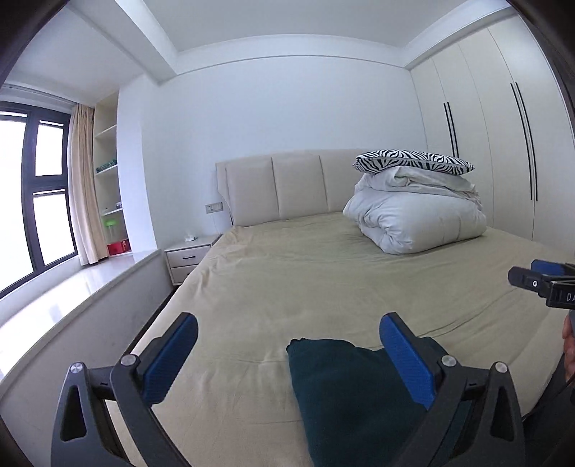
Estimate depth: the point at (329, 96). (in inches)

73 inches.

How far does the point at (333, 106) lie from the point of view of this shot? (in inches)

Roughly 74 inches.

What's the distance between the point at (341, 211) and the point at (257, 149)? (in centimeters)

That's roughly 99 centimeters.

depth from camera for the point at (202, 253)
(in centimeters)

Depth: 176 centimeters.

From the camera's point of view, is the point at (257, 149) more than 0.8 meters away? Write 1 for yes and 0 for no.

1

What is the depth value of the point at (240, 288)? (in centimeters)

Roughly 67 centimeters.

